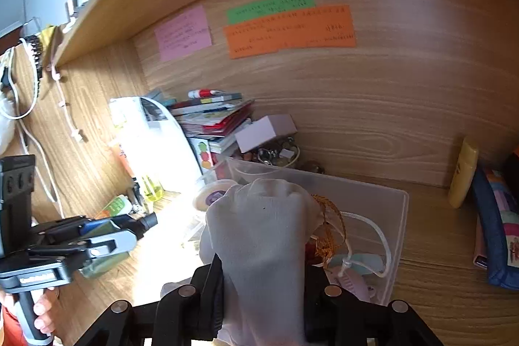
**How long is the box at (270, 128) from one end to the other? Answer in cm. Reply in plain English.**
Looks like 9.6 cm.

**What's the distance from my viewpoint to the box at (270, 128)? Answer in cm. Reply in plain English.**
Estimated at 30.9 cm.

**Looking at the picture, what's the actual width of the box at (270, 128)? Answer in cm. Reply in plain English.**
Something like 3.4 cm.

